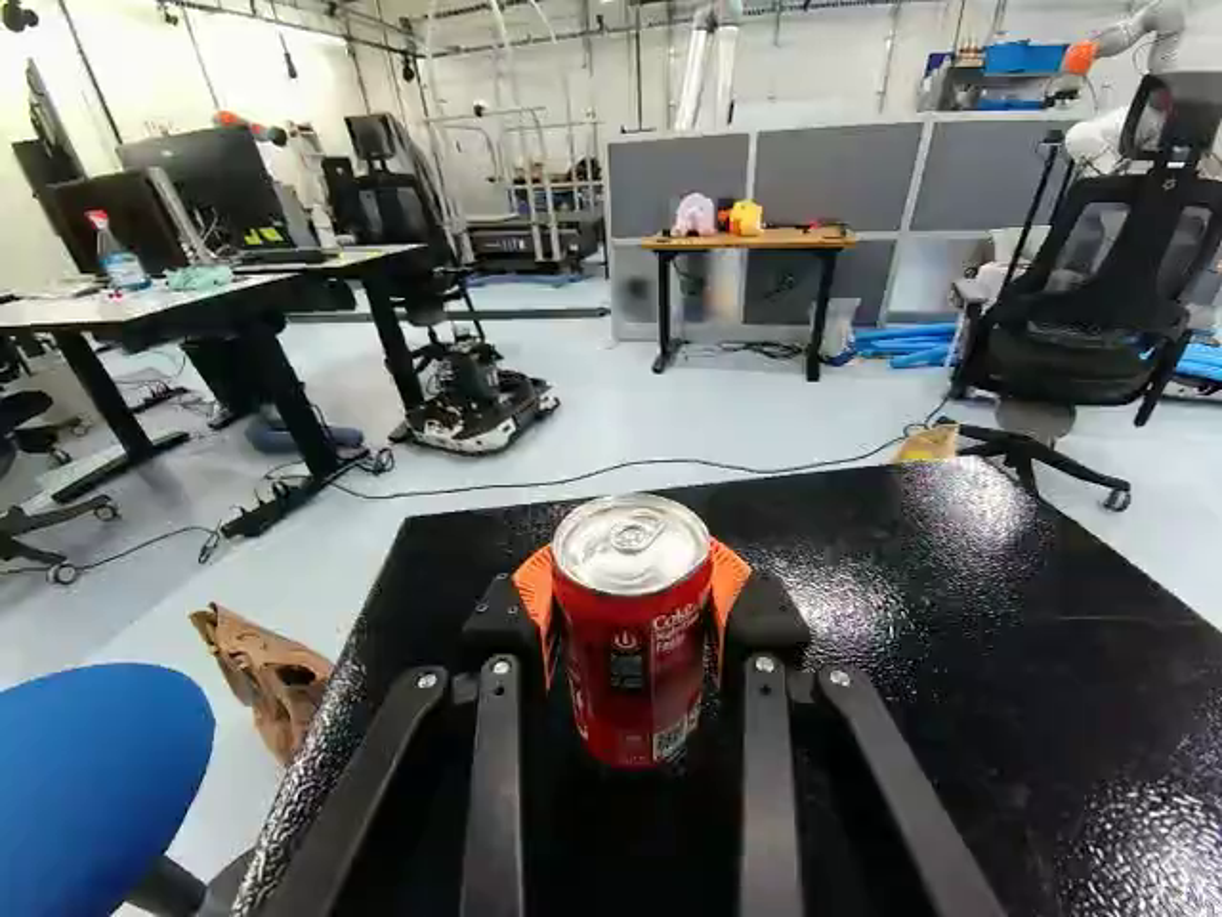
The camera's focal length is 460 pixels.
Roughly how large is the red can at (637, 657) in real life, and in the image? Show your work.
Actual span: about 11.1 cm
Edge pixels: (628, 495), (644, 766)
Span in the image = sqrt((644 - 628)^2 + (766 - 495)^2) = 271 px
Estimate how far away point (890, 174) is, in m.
2.408
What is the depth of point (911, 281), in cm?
268.2
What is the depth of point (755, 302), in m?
2.852
